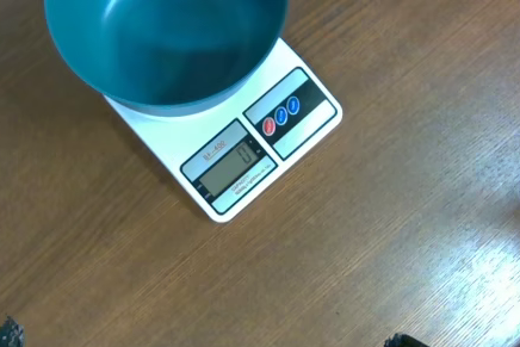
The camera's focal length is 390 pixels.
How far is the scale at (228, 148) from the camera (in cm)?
34.7
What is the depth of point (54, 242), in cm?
34.7
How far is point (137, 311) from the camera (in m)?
0.339
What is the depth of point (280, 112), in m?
0.339
